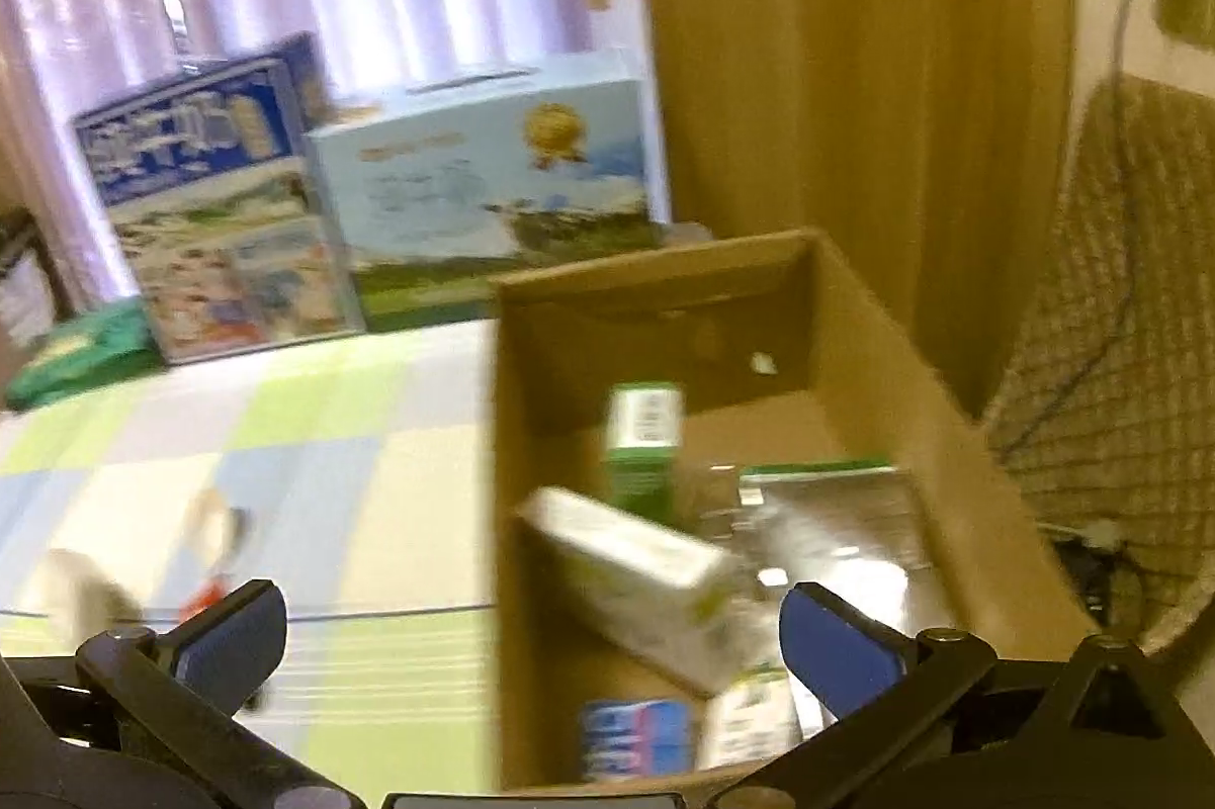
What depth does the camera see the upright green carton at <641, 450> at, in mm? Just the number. 345
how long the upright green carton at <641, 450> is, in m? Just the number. 0.067
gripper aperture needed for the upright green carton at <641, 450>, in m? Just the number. 0.035
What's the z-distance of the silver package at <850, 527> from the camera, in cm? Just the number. 35.3
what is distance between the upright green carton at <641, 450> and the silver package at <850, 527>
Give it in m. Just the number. 0.116
